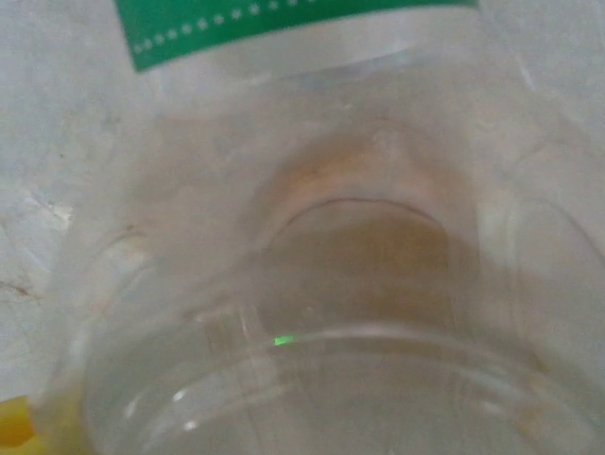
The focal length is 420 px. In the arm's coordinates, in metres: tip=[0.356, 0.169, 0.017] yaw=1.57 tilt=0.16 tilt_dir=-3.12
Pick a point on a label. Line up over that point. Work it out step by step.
Label: pixel (175, 16)
Going straight down, the gripper lands at: (341, 377)
Gap right in the image ≈ -0.027 m
Gap up in the image ≈ 0.075 m
Image right, in the arm's axes = (cos(yaw), sin(yaw)) = (cos(1.57), sin(1.57)) = (0.001, 1.000)
Image up, in the arm's axes = (-sin(yaw), cos(yaw)) = (-1.000, 0.001)
Move = gap right * image right + gap up * image up = -0.027 * (0.001, 1.000) + 0.075 * (-1.000, 0.001) = (-0.075, -0.027) m
Goal = tip + move = (0.356, 0.169) + (-0.075, -0.027) = (0.281, 0.142) m
Length of the move = sqrt((-0.075)^2 + (-0.027)^2) = 0.080 m
Already lined up (within 0.02 m)? 0.080 >= 0.02, so no
